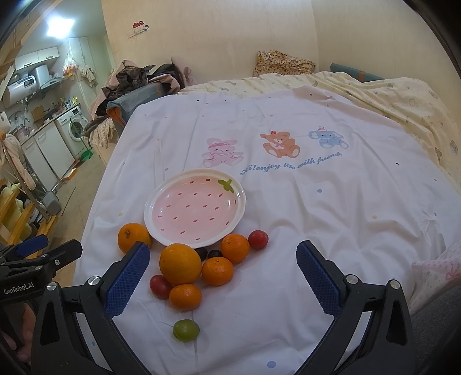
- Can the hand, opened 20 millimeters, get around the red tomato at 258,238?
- No
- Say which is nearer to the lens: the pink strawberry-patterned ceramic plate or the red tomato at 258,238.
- The red tomato
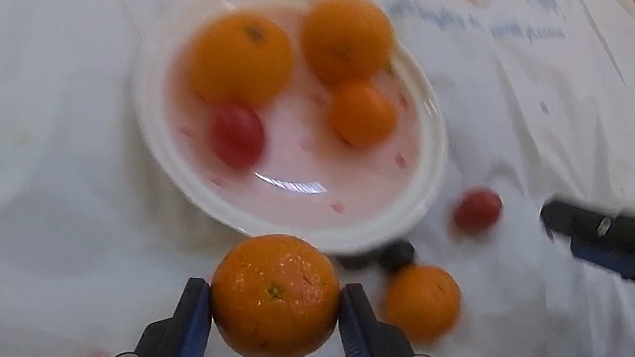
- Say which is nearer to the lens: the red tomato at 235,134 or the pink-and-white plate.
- The red tomato
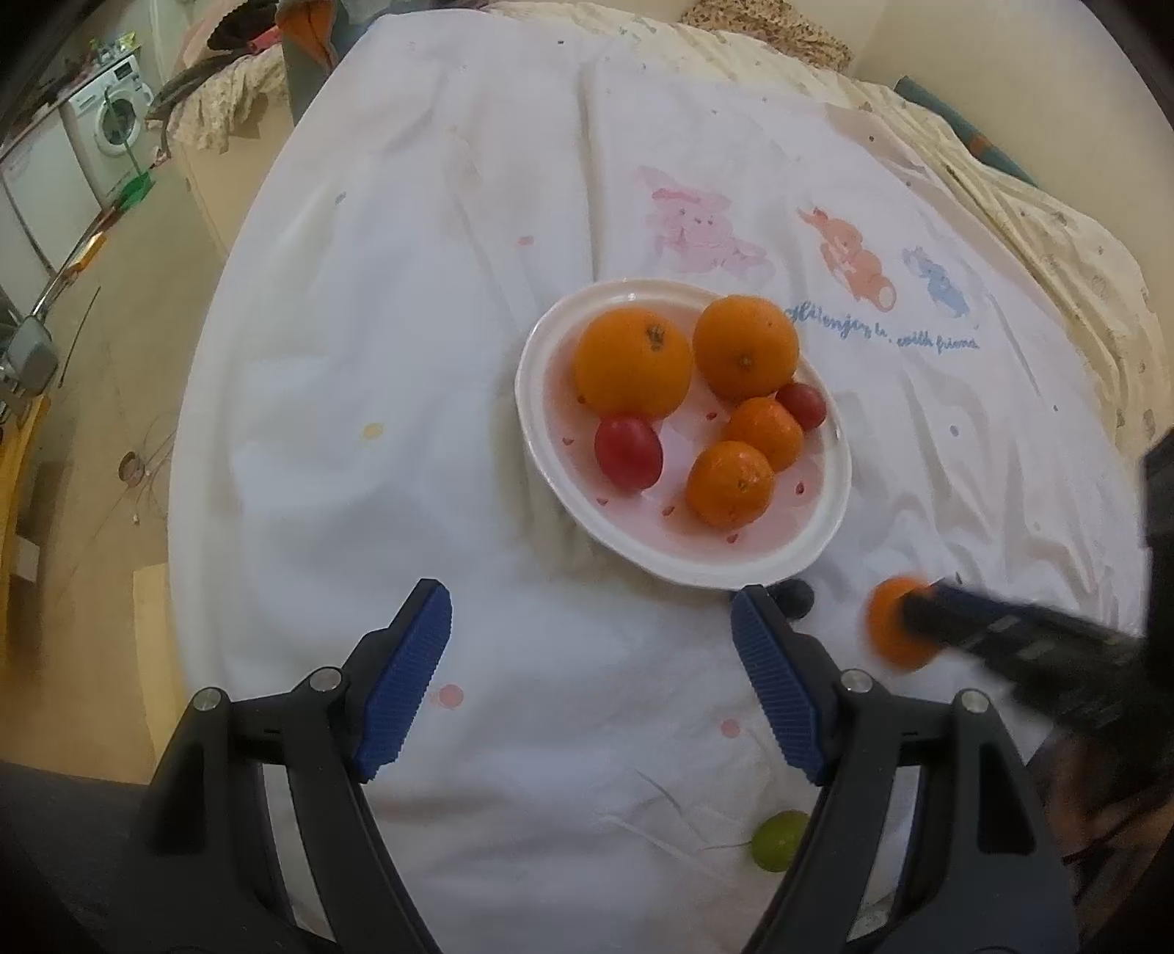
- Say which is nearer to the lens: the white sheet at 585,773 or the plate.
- The white sheet
